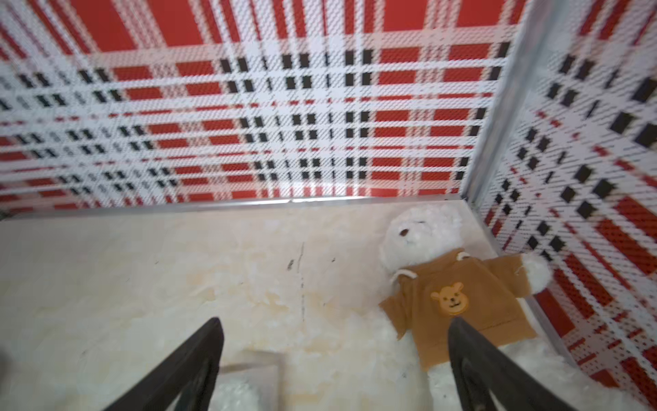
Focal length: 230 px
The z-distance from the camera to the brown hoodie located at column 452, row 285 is 28.4 centimeters.
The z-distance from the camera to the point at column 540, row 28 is 34.2 centimeters.
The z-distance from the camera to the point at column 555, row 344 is 33.8 centimeters.
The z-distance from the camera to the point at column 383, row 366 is 30.6 centimeters.
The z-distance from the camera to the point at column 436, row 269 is 30.3 centimeters.
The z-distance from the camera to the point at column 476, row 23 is 36.3 centimeters.
